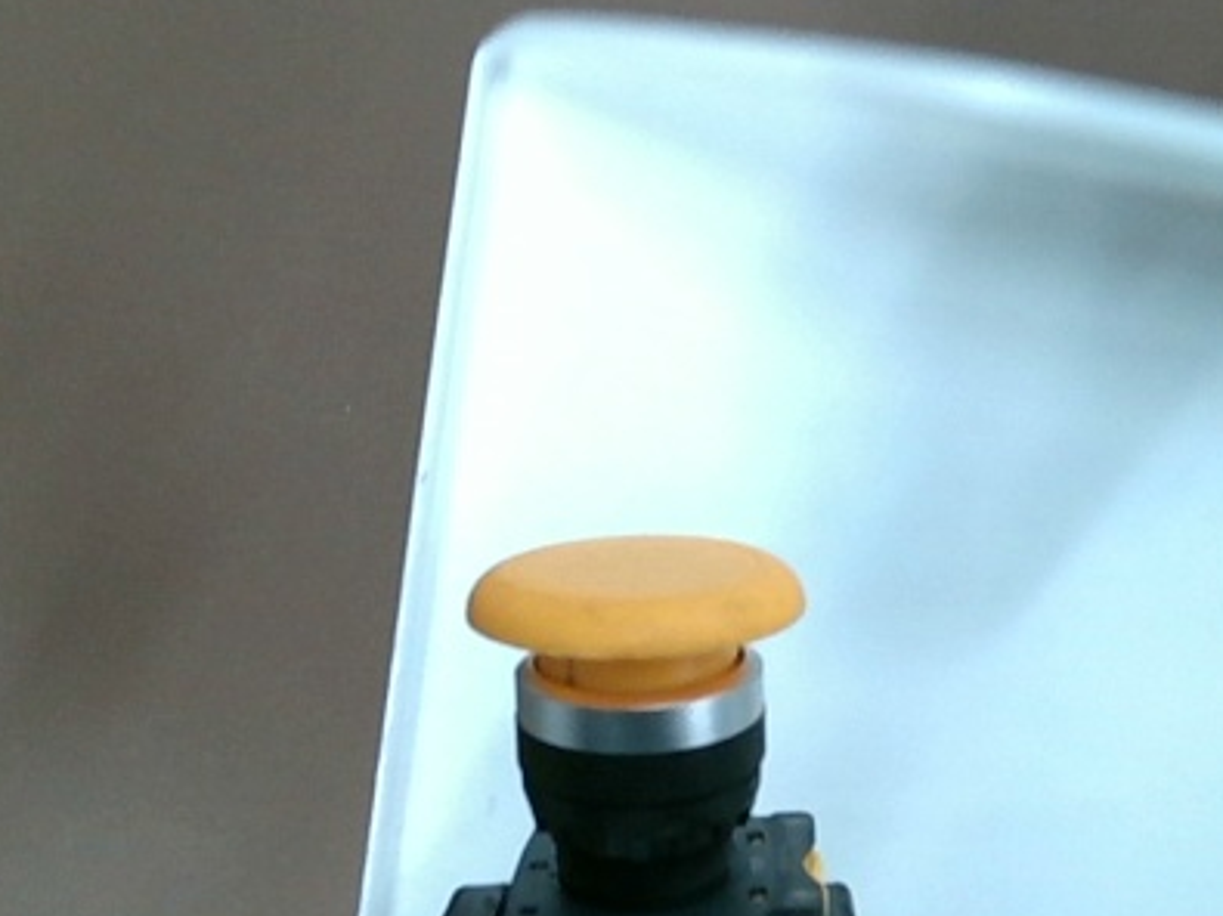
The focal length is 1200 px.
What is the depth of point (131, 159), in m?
0.423
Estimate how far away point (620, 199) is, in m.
0.218
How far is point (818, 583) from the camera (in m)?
0.238
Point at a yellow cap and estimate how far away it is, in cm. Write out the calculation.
Position in the image: (620, 614)
Opposite edges: (469, 617), (797, 617)
Size in the image = 797 - 469 = 328 px
True size ≈ 3.8 cm
Depth = focal length * true size / size in the image = 1200 * 3.8 / 328 = 13.9 cm
